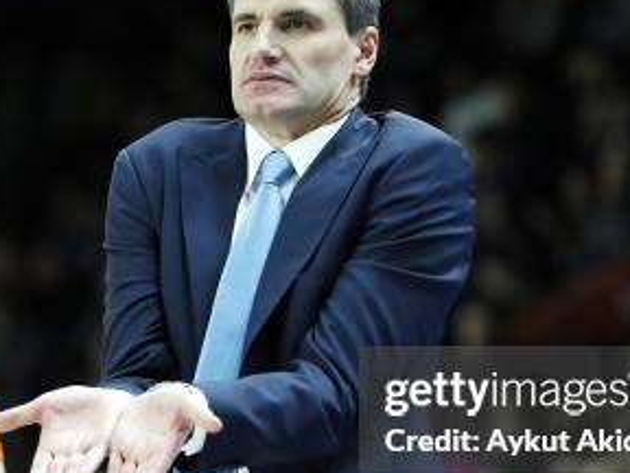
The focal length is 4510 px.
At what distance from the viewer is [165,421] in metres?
6.20

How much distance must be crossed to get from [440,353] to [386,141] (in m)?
0.35

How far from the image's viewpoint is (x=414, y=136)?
726 cm

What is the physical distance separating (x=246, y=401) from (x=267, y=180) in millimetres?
820

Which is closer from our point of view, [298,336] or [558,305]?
[298,336]

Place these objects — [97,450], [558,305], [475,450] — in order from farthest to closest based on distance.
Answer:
[558,305] > [475,450] > [97,450]

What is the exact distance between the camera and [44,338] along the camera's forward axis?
108 feet

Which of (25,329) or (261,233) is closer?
(261,233)

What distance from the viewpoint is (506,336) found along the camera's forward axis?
1194 inches

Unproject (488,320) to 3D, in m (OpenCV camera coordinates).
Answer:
(1.17, 0.57, 30.35)

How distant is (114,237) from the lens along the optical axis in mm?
7308

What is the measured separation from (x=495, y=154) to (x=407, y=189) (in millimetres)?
26789

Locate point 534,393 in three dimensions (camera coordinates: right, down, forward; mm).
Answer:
(367, 261, 7540)

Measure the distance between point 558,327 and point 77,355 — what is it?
11.0 ft

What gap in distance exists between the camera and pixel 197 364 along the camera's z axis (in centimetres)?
702

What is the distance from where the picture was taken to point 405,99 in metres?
36.1

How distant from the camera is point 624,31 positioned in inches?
1341

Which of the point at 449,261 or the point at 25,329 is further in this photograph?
the point at 25,329

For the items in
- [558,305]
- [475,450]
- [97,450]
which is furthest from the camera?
[558,305]

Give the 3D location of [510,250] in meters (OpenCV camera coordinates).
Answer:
(1.40, 0.10, 32.34)

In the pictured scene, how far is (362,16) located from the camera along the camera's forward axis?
7.26 m

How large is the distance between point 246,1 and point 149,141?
0.36m

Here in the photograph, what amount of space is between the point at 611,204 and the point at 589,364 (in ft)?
78.6
